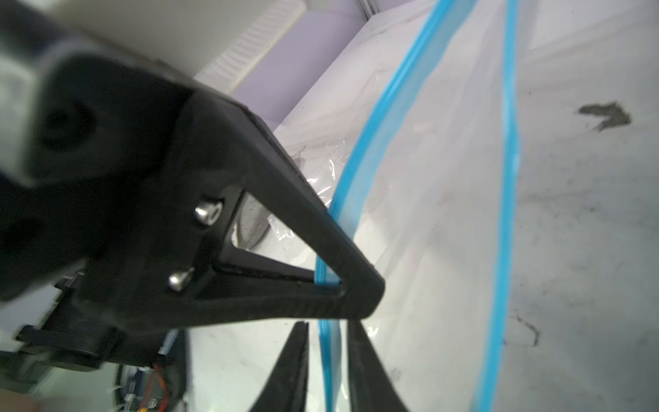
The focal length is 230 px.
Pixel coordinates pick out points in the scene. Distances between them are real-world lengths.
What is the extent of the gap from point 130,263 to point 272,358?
0.215 metres

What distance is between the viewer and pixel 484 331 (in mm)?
149

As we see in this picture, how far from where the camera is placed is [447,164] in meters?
0.232

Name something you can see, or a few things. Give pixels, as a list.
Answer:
- zipper (371, 131)

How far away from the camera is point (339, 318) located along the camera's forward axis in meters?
0.083

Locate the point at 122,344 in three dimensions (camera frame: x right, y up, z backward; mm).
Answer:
(-238, -160, -271)

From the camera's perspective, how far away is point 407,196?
24.0cm

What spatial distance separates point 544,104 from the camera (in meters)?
0.207

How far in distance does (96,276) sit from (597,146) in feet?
0.928

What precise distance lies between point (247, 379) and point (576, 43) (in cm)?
44.5

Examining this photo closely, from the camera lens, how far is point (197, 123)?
53 mm

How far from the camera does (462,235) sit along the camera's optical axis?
188mm

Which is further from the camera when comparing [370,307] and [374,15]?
[374,15]

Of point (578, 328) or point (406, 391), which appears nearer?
point (578, 328)

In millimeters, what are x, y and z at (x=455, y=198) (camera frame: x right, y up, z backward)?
(117, 0, -208)

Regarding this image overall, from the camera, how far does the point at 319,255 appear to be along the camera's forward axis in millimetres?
74

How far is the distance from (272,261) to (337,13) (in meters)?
0.697
